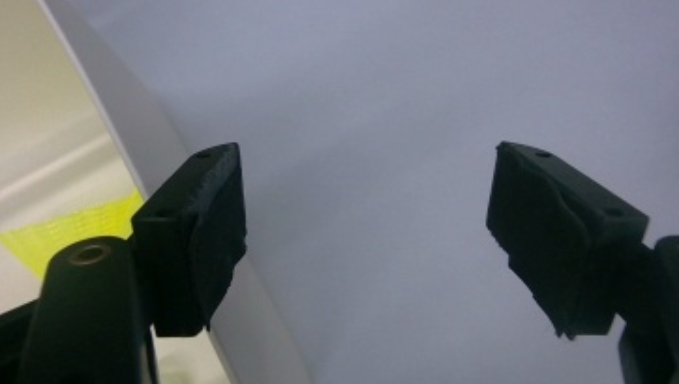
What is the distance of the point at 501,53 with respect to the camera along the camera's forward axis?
0.283 m

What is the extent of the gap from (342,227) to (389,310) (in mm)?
58

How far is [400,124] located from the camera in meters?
0.271

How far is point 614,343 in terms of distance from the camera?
24.7 cm

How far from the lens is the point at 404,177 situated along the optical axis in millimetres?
264

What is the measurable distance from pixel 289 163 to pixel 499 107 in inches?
5.79

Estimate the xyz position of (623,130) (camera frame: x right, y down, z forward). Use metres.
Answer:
(0.194, -0.042, 0.275)

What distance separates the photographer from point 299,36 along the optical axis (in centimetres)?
28.1

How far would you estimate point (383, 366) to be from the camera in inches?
9.52

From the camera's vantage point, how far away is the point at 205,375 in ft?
0.780

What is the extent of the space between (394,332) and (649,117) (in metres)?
0.228

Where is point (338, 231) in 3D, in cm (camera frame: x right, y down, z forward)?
(-0.1, 2.5, 25.6)

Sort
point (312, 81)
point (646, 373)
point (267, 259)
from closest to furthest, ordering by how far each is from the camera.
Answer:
point (646, 373) < point (267, 259) < point (312, 81)

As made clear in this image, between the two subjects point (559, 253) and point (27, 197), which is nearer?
point (559, 253)

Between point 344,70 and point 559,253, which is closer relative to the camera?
point 559,253

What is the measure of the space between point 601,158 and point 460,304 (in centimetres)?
13.8

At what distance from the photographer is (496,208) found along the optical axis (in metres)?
0.107

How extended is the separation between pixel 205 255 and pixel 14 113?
10.54 inches

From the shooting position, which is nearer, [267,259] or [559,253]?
[559,253]

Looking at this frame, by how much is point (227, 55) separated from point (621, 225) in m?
0.262

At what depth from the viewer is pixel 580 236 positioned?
7.5 cm

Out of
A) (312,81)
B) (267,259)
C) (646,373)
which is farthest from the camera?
(312,81)

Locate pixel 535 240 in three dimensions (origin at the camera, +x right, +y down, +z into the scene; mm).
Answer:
(43, 11, 89)
